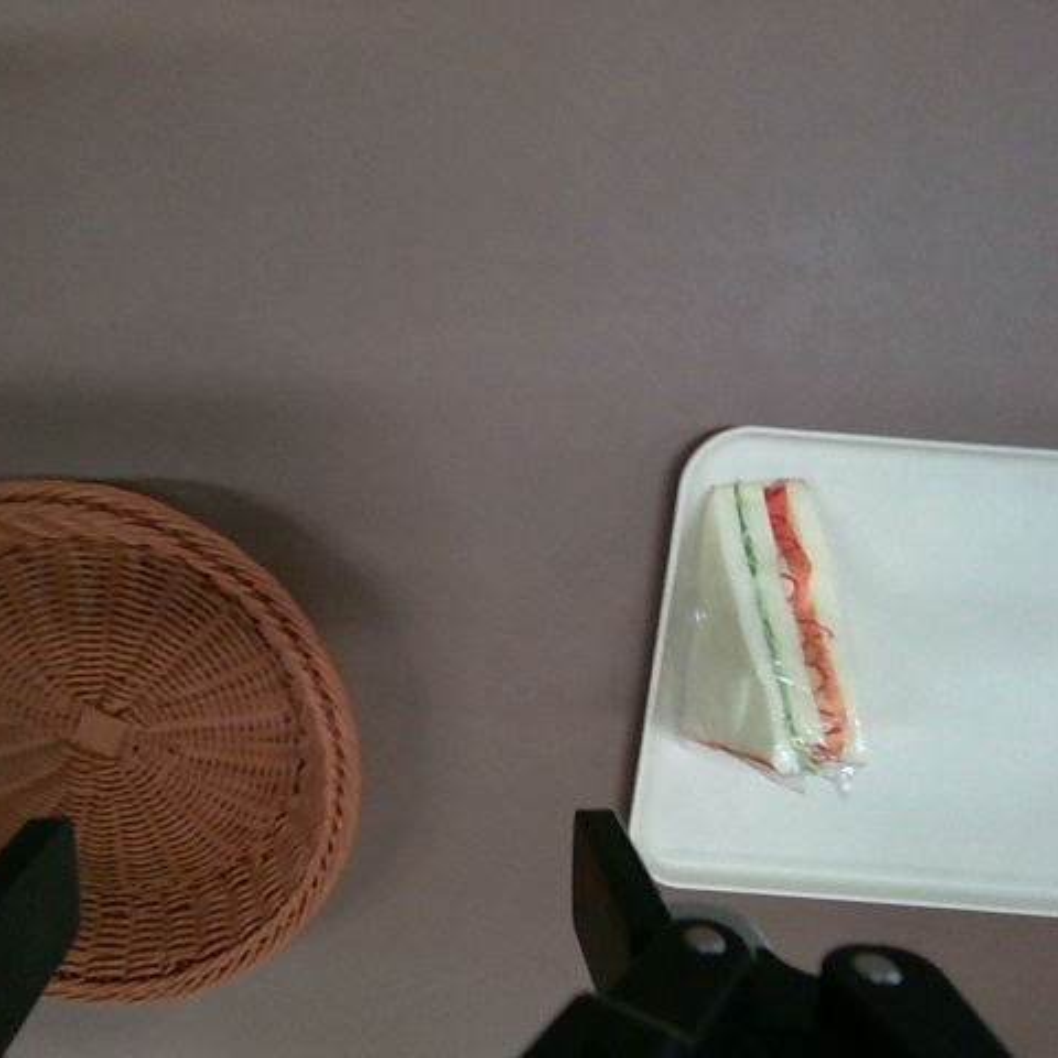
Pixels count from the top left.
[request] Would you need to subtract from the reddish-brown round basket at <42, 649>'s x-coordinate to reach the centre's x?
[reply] no
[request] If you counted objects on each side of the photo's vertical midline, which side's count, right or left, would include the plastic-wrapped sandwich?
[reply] right
